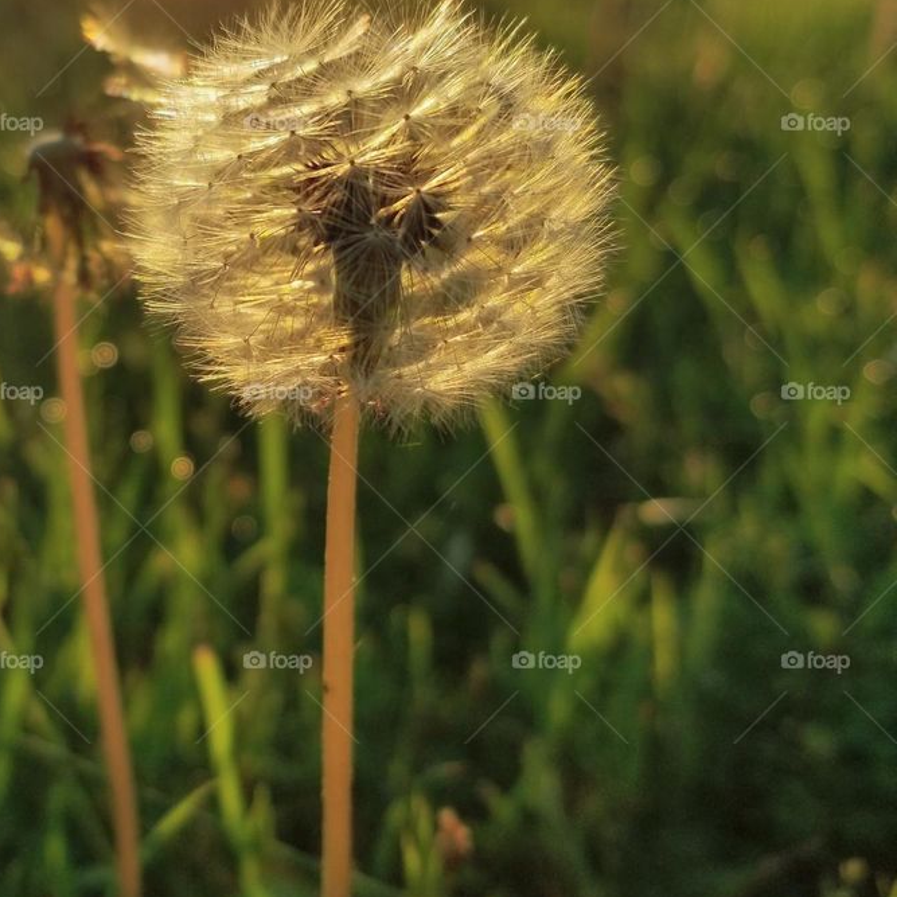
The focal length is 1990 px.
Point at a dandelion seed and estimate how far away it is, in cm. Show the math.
Location: (370, 210)
Edge pixels: (136, 214), (605, 203)
Size in pixels = sqrt((605 - 136)^2 + (214 - 203)^2) = 469 px
Real size: about 4.4 cm
Distance from the camera = focal length * real size / size in pixels = 1990 * 4.4 / 469 = 18.7 cm
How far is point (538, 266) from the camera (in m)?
0.192
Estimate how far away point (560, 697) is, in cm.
27.1
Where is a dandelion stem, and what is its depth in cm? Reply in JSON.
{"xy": [109, 712], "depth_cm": 21.4}
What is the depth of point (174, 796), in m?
0.259
